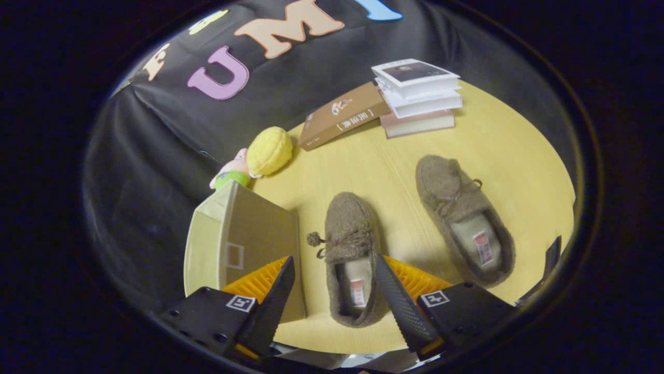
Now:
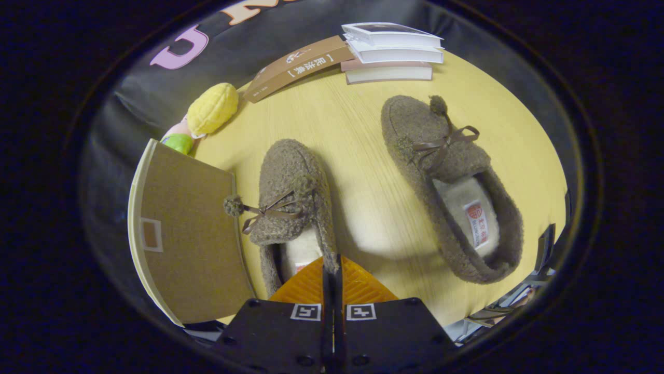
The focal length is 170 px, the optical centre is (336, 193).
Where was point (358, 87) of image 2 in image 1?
[396, 140]
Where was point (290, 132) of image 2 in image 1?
[344, 182]
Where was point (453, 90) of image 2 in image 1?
[472, 132]
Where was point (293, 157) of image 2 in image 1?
[354, 206]
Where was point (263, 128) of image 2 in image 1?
[320, 176]
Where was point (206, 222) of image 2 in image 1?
[276, 249]
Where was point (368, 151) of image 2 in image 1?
[405, 199]
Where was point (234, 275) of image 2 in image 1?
[293, 292]
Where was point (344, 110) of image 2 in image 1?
[386, 164]
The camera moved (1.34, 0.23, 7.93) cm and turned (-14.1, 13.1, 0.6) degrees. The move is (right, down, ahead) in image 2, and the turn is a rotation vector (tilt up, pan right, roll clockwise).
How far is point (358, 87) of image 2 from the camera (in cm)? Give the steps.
Match in image 1: (396, 140)
Lens distortion: too large to triangulate
Estimated depth: about 25.8 cm
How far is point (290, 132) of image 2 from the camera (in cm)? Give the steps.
Match in image 1: (344, 182)
Lens distortion: too large to triangulate
Estimated depth: about 26.1 cm
